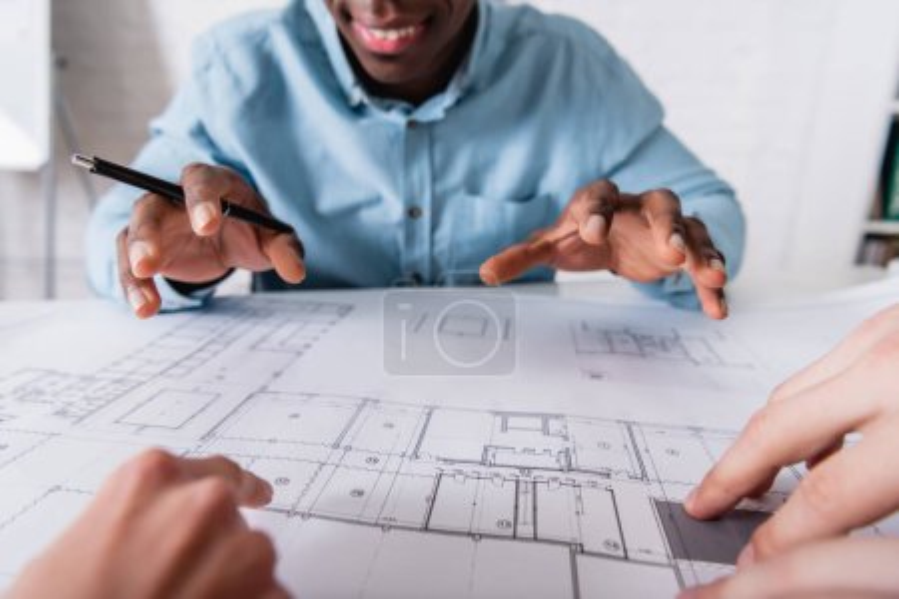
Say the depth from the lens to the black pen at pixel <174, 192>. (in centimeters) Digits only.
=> 54.2
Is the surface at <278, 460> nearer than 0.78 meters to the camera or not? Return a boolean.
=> true
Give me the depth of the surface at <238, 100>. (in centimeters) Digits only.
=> 76.9
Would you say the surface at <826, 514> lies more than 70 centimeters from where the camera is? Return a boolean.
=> false
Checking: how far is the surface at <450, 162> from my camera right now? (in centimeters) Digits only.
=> 80.8
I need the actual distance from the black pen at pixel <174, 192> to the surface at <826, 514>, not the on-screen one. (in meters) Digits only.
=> 0.404
